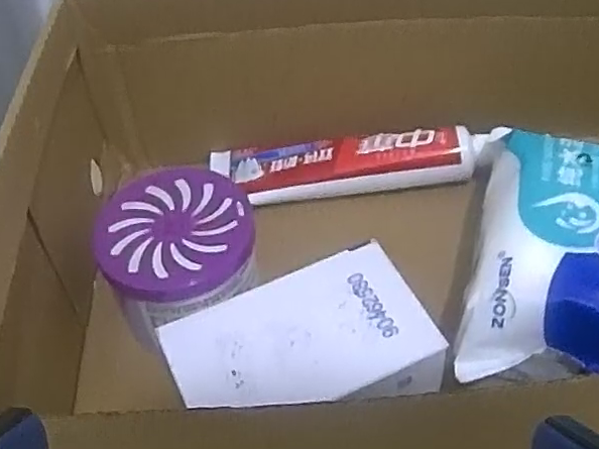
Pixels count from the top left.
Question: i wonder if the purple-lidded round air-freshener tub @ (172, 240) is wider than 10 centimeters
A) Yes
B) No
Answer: B

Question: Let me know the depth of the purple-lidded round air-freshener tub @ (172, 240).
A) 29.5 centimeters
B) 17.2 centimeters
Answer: A

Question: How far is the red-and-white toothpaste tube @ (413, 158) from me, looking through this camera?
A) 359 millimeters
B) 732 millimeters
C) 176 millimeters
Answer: A

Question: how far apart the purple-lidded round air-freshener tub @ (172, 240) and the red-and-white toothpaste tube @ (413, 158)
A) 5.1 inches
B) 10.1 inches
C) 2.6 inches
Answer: A

